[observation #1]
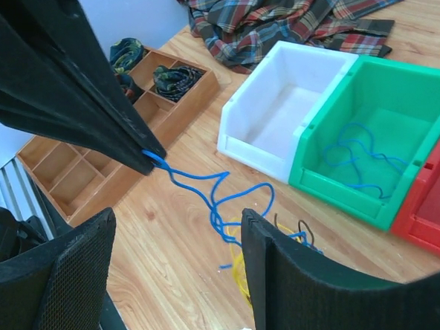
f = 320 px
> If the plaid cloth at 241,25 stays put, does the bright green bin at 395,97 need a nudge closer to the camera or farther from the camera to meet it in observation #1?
farther
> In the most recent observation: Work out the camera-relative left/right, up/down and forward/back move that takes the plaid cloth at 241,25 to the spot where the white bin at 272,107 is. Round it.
3 centimeters right, 18 centimeters down, 11 centimeters back
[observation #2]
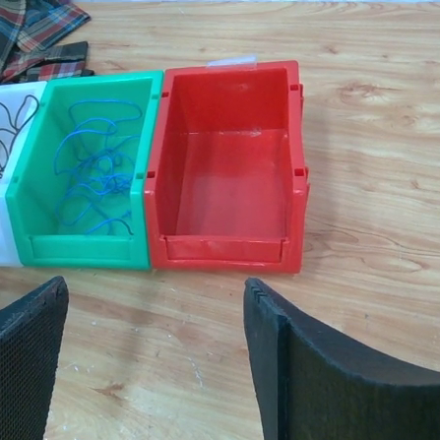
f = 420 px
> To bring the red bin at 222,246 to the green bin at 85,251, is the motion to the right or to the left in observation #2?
left
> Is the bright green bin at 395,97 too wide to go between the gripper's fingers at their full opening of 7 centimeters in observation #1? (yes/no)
yes
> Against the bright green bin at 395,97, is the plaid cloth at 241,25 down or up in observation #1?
up
